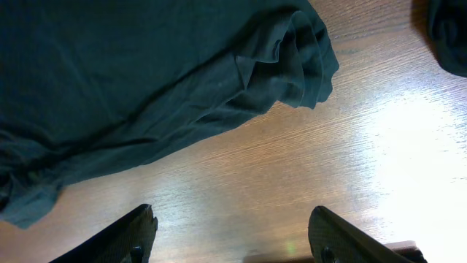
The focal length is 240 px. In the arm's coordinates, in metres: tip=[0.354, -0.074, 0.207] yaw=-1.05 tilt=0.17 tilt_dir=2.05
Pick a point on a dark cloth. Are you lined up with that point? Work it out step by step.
Dark cloth: pixel (449, 36)
Spot straight below the gripper: (260, 93)
Error right in the image ≈ 0.170 m
Error up in the image ≈ 0.061 m
Image right, in the arm's axes = (cos(yaw), sin(yaw)) = (cos(-1.05), sin(-1.05)) = (0.498, -0.867)
Image up, in the arm's axes = (-sin(yaw), cos(yaw)) = (0.867, 0.498)
Move = error right × image right + error up × image up = 0.170 × (0.498, -0.867) + 0.061 × (0.867, 0.498) = (0.138, -0.117) m
Target = tip + move = (0.354, -0.074) + (0.138, -0.117) = (0.492, -0.191) m
Length of the move = √(0.138² + (-0.117)²) = 0.181 m
Lined up (within 0.02 m)? 0.181 ≥ 0.02, so no
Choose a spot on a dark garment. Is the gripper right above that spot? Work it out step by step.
Dark garment: pixel (135, 76)
Spot straight below the gripper: (260, 93)
Error right in the image ≈ -0.164 m
Error up in the image ≈ 0.009 m
Image right, in the arm's axes = (cos(yaw), sin(yaw)) = (cos(-1.05), sin(-1.05)) = (0.498, -0.867)
Image up, in the arm's axes = (-sin(yaw), cos(yaw)) = (0.867, 0.498)
Move = error right × image right + error up × image up = -0.164 × (0.498, -0.867) + 0.009 × (0.867, 0.498) = (-0.074, 0.147) m
Target = tip + move = (0.354, -0.074) + (-0.074, 0.147) = (0.280, 0.073) m
Length of the move = √((-0.074)² + 0.147²) = 0.165 m
Lined up (within 0.02 m)? 0.165 ≥ 0.02, so no
